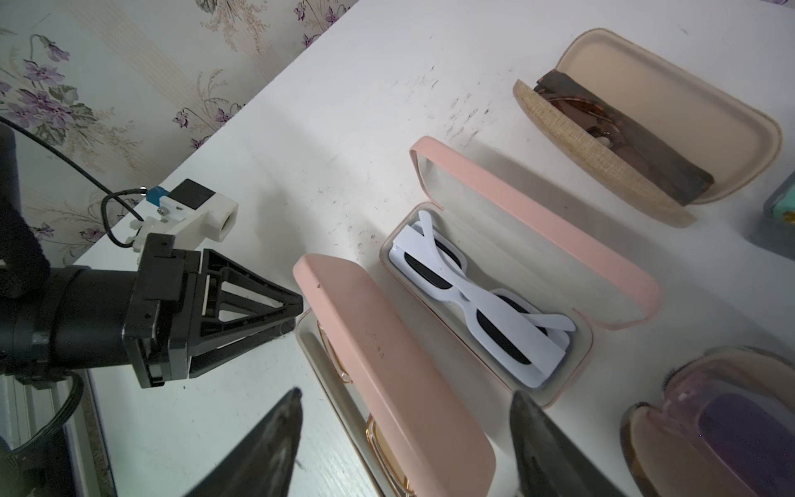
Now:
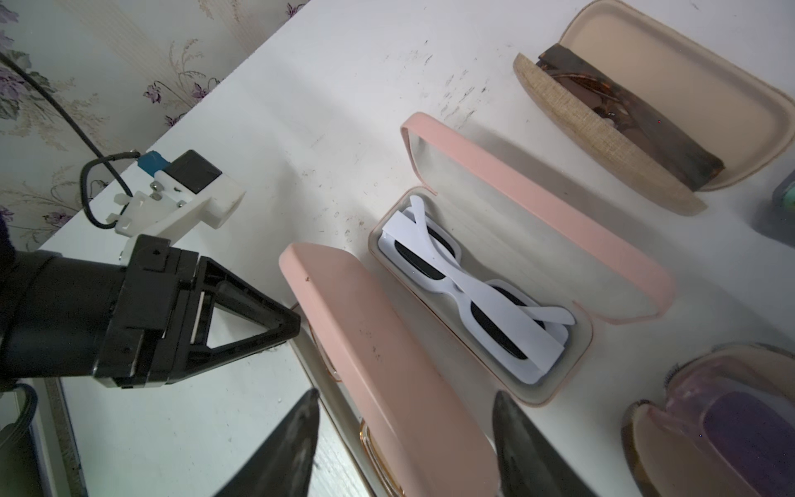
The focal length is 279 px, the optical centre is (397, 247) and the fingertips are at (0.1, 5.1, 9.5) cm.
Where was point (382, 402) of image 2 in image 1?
[390, 397]
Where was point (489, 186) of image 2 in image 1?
[491, 203]
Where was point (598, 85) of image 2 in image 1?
[593, 107]
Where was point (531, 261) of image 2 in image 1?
[532, 271]
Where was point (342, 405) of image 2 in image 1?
[349, 405]
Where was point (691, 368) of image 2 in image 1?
[686, 372]
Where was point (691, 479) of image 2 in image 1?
[688, 477]
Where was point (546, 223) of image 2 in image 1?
[544, 237]
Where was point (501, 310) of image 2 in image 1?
[505, 317]
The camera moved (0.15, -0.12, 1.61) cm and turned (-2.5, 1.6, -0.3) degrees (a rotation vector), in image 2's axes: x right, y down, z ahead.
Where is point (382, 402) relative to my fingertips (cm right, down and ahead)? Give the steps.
In image 1: (390, 397)
Lens distortion: small
Without the rotation = (390, 397) rotated by (2.5, -1.6, 0.3) degrees = (382, 382)
Parallax in y = 382 − 402 = -20 px
Pixels from centre = 382 − 247 = 135 px
Depth = (focal length × move down − pixels from centre × move ahead) / parallax = (279 × (-0.12) − 135 × 1.61) / (-20) = (-33.48 − 217.35) / (-20) = -250.83 / (-20) = 12.5 cm
Right of the camera ≈ -0.7 cm
Down from the camera ≈ 6.5 cm
From the fingertips = (right, down, depth) − fingertips = (-0.7, 6.5, 12.5) − (0.1, 5.1, 9.5) = (-0.8, 1.4, 3.0) cm
If I closed now, would that point be between the fingertips? no
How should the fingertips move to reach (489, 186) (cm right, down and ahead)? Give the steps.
In image 1: (491, 203)
Lens distortion: small
Without the rotation = (491, 203) rotated by (2.5, -1.6, 0.3) degrees = (483, 191)
Parallax in x = 483 − 489 = -6 px, too small to triangulate
Depth by eye ≈ 16.1 cm
Right of the camera ≈ 5.3 cm
Down from the camera ≈ -3.3 cm
From the fingertips = (right, down, depth) − fingertips = (5.3, -3.3, 16.1) − (0.1, 5.1, 9.5) = (5.2, -8.4, 6.6) cm
If I closed now, would that point be between the fingertips? no
